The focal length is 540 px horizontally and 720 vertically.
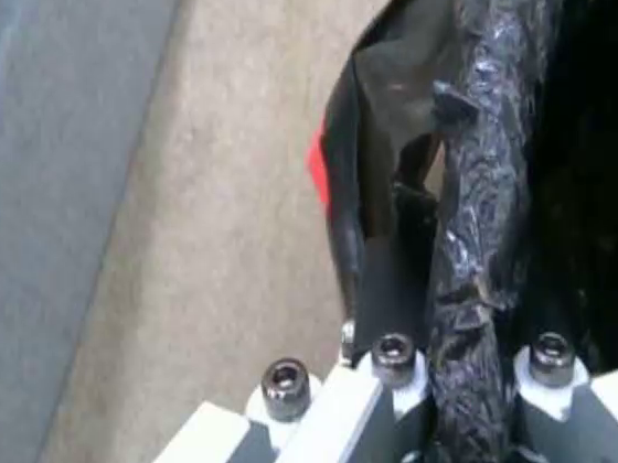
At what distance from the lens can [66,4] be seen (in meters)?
0.486

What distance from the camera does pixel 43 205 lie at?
0.479 meters

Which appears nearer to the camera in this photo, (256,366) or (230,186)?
(256,366)

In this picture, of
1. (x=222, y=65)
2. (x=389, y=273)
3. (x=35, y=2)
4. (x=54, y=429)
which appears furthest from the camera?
(x=222, y=65)

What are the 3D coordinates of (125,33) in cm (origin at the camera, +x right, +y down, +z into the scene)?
(-18.0, -14.8, 56.9)

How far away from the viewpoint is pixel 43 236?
0.482m

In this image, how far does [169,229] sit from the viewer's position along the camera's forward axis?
0.559 m

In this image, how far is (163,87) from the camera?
627mm

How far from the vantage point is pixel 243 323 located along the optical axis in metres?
0.499

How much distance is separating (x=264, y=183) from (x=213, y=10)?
0.199 m

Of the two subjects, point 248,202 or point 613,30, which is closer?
point 613,30

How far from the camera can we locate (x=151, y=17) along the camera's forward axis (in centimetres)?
61.3

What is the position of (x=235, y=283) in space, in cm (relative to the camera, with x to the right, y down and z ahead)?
(-6.5, 3.6, 51.6)

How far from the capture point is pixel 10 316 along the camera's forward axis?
0.458m

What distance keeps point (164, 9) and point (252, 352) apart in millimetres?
328

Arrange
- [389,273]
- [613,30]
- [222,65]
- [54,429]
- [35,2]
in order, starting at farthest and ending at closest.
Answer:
1. [222,65]
2. [54,429]
3. [35,2]
4. [613,30]
5. [389,273]

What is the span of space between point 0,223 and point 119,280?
0.132 m

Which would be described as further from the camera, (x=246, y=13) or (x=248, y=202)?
(x=246, y=13)

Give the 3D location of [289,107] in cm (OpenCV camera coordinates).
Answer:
(-1.8, -9.6, 56.7)

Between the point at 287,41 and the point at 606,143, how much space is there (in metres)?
0.448

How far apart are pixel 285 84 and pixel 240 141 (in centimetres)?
6.6

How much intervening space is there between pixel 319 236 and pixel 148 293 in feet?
0.552

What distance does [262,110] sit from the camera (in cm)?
57.5
